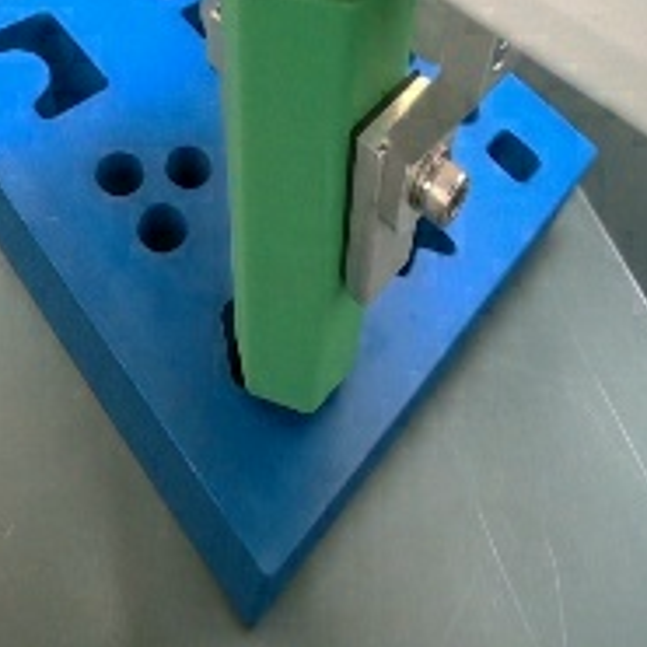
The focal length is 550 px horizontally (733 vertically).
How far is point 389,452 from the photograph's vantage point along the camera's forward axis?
232mm

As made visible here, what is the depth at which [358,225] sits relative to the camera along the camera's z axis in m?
0.126

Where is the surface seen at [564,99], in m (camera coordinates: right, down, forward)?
(0.149, -0.104, 0.346)

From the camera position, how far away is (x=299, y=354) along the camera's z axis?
0.498ft

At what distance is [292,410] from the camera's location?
0.577ft

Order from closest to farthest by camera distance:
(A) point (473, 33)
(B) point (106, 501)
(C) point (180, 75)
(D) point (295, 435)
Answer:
(A) point (473, 33) < (D) point (295, 435) < (B) point (106, 501) < (C) point (180, 75)

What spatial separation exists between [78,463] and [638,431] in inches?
9.83

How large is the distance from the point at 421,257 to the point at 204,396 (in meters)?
0.096

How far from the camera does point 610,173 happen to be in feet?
1.062

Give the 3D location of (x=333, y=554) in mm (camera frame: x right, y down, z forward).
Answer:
(4, 66, 209)

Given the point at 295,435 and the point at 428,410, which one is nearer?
the point at 295,435

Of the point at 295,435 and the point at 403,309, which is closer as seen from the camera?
the point at 295,435

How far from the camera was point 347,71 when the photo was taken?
10.5cm

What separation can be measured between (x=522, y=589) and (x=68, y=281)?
19.1 cm

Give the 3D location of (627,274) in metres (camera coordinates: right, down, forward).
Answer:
(0.169, -0.021, 0.314)

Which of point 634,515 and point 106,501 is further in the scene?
point 634,515

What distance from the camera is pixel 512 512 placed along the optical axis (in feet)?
0.765

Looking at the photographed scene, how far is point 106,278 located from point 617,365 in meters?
0.244

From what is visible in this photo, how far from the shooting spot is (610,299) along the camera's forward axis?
30.2cm

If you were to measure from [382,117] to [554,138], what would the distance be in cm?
18.6

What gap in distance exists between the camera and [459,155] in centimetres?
25.0

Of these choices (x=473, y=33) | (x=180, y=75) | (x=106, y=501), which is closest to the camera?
(x=473, y=33)

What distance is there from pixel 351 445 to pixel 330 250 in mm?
62
